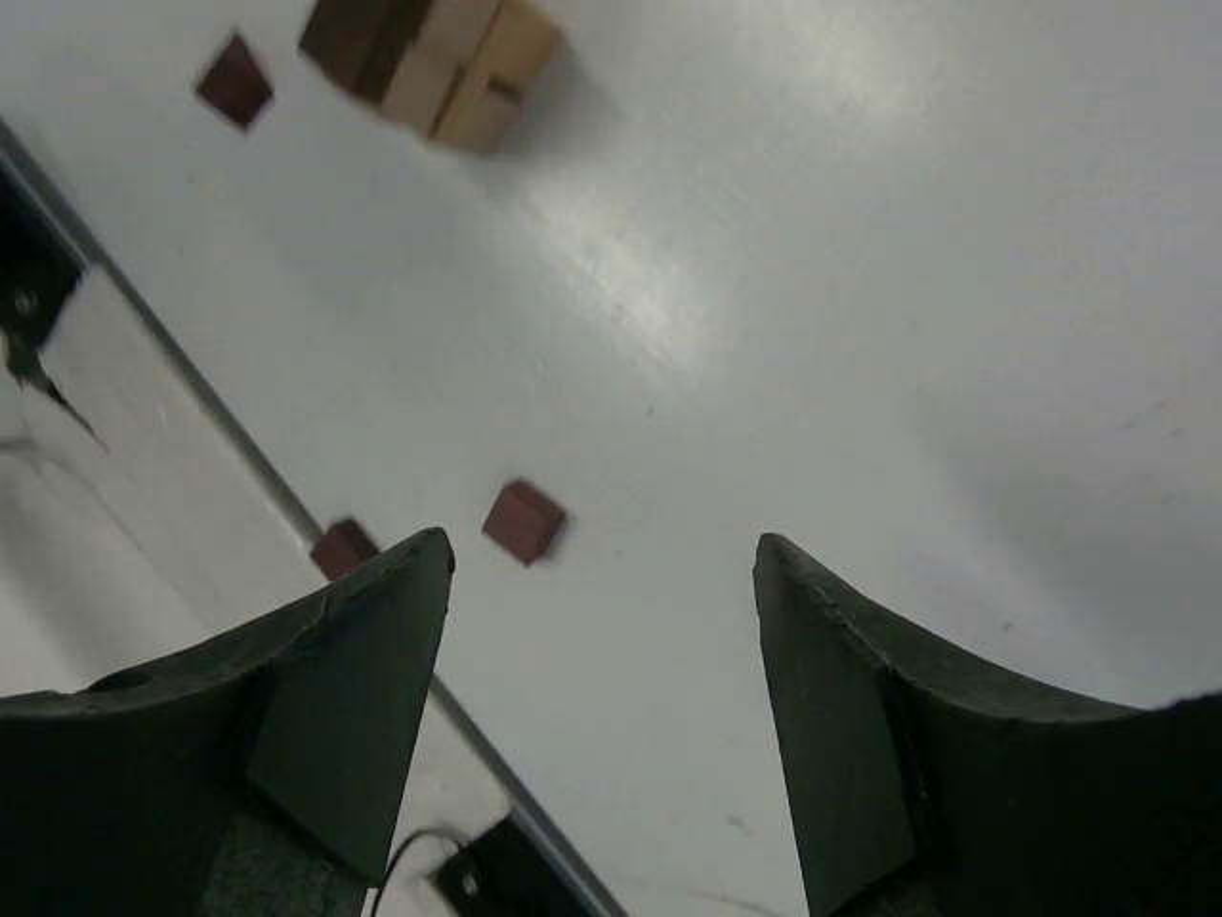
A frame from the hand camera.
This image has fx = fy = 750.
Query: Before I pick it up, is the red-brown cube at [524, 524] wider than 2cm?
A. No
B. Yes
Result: B
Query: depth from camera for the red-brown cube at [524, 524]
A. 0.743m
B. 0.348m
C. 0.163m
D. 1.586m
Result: B
